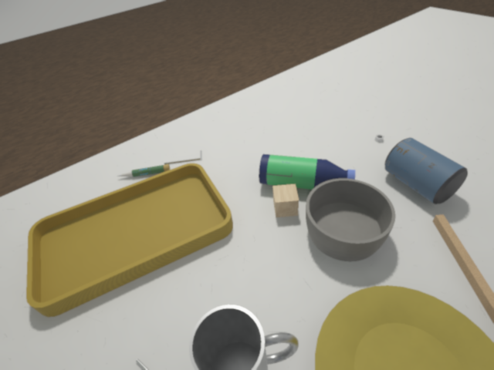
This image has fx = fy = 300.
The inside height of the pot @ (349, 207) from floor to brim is 5 centimetres.
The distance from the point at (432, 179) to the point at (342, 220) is 16 centimetres.
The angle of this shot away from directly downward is 46 deg.
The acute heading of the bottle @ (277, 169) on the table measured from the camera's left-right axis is 14 deg.
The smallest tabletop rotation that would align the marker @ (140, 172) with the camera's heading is 86 deg.
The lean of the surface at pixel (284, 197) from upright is 88 deg.
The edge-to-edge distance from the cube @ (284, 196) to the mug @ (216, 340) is 21 centimetres.
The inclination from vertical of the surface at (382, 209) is 5 deg.
